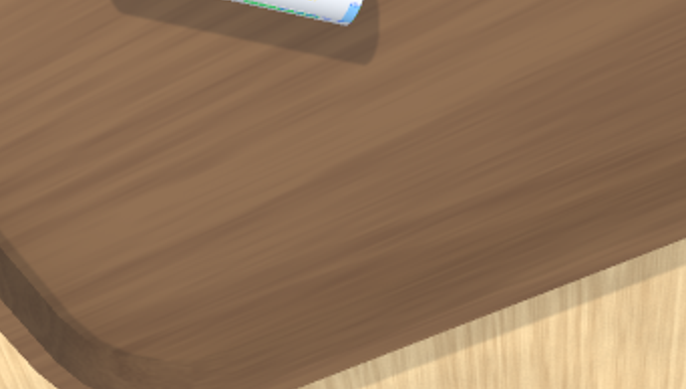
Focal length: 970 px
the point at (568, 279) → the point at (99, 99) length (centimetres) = 14.4
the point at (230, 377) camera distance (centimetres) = 31.5
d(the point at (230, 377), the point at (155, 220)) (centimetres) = 6.1
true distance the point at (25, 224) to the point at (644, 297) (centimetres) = 20.1
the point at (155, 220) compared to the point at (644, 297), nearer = point at (155, 220)
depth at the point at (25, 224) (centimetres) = 27.8
